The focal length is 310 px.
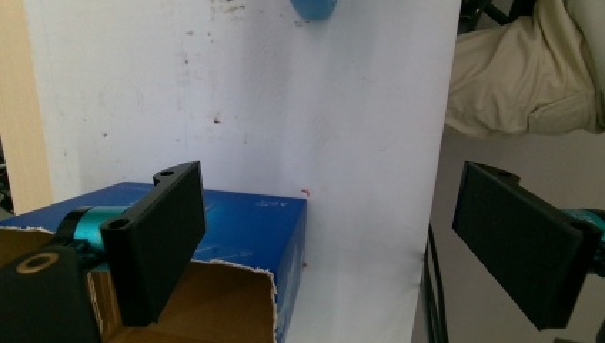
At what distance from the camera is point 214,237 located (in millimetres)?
261

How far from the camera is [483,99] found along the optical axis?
1.382 feet

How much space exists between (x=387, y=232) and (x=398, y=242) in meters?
0.018

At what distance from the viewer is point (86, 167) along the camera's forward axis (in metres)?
0.410

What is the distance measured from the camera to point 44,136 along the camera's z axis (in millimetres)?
408

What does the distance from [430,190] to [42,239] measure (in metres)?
0.403

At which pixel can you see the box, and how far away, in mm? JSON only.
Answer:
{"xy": [250, 220], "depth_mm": 299}

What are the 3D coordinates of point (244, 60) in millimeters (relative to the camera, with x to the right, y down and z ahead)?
(-65, -125, 348)

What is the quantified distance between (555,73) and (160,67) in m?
0.492

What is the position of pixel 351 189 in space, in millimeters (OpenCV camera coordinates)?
(57, 21, 361)

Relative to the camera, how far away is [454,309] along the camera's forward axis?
1.107 metres

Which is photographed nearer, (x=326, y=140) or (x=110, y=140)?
(x=326, y=140)

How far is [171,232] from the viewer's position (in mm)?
84

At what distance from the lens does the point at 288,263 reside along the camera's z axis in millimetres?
269

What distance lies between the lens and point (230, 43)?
0.346 metres

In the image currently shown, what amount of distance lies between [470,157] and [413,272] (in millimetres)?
742

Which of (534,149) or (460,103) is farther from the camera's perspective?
(534,149)

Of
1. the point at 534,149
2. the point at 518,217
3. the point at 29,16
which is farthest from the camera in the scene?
the point at 534,149
